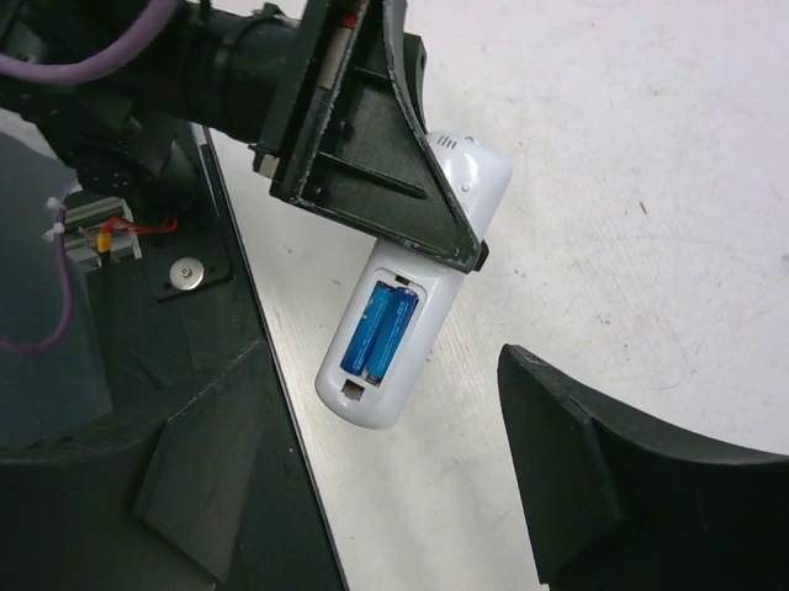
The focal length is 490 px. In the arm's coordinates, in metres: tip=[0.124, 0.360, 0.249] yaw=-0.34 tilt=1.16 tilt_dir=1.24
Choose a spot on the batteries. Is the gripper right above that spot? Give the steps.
Batteries: pixel (380, 330)
Where the gripper would land: (387, 384)
Error right in the picture ≈ -0.003 m
Error up in the picture ≈ 0.024 m
Picture right, in the arm's axes = (cos(yaw), sin(yaw)) = (cos(-0.34), sin(-0.34)) = (0.943, -0.333)
Picture up, in the arm's axes = (-sin(yaw), cos(yaw)) = (0.333, 0.943)
Move = error right × picture right + error up × picture up = -0.003 × (0.943, -0.333) + 0.024 × (0.333, 0.943) = (0.005, 0.024) m
Goal = tip + move = (0.124, 0.360) + (0.005, 0.024) = (0.129, 0.384) m
Distance to move = √(0.005² + 0.024²) = 0.025 m
Lined up (within 0.02 m)? 0.025 ≥ 0.02, so no
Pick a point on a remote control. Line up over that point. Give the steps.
Remote control: pixel (407, 296)
Where the gripper would land: (387, 384)
Error right in the picture ≈ 0.009 m
Error up in the picture ≈ 0.038 m
Picture right, in the arm's axes = (cos(yaw), sin(yaw)) = (cos(-0.34), sin(-0.34)) = (0.943, -0.333)
Picture up, in the arm's axes = (-sin(yaw), cos(yaw)) = (0.333, 0.943)
Move = error right × picture right + error up × picture up = 0.009 × (0.943, -0.333) + 0.038 × (0.333, 0.943) = (0.021, 0.033) m
Goal = tip + move = (0.124, 0.360) + (0.021, 0.033) = (0.145, 0.393) m
Distance to move = √(0.021² + 0.033²) = 0.039 m
Lined up before moving (within 0.02 m)? 0.039 ≥ 0.02, so no
